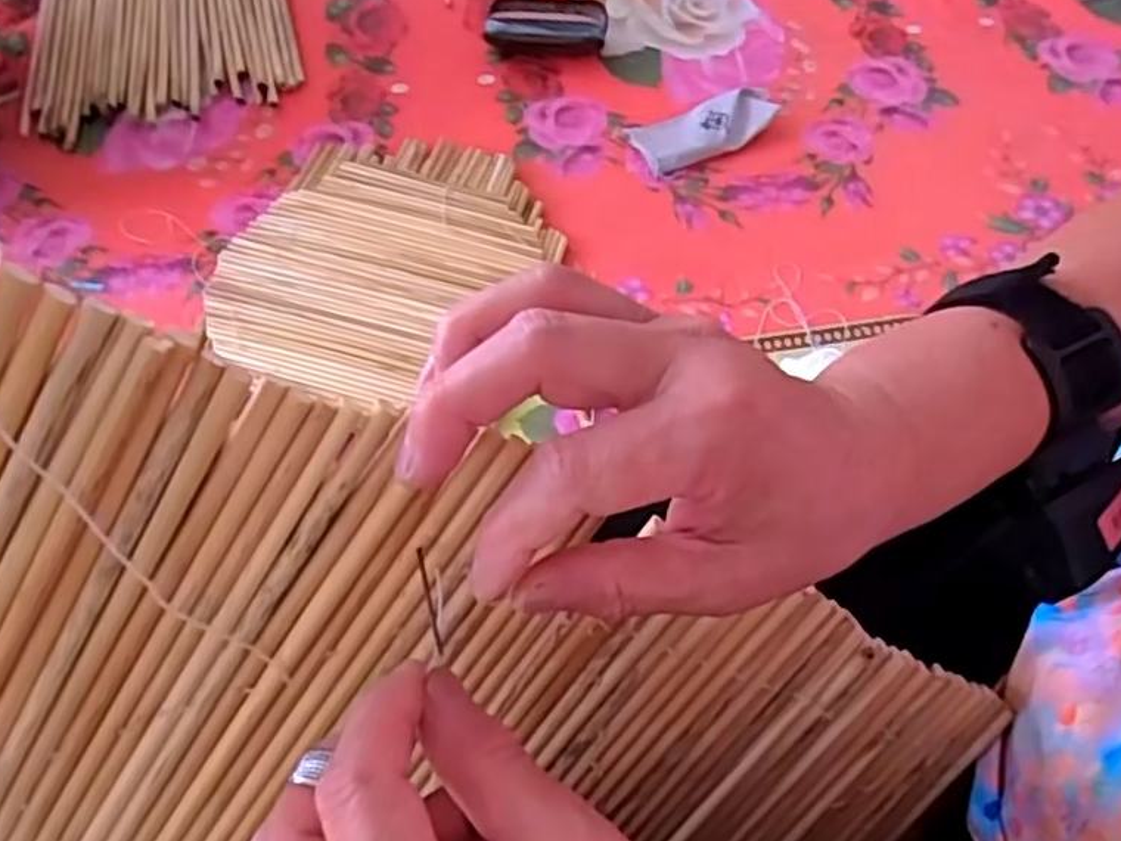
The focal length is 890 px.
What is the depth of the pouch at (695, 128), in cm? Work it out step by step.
Edge pixels: (639, 157), (776, 103)
True size ≈ 17.8 cm
Size in pixels = √((776 − 639)² + (157 − 103)²) = 147 px
Depth = focal length × true size ÷ size in pixels = 890 × 17.8 ÷ 147 = 107.8 cm
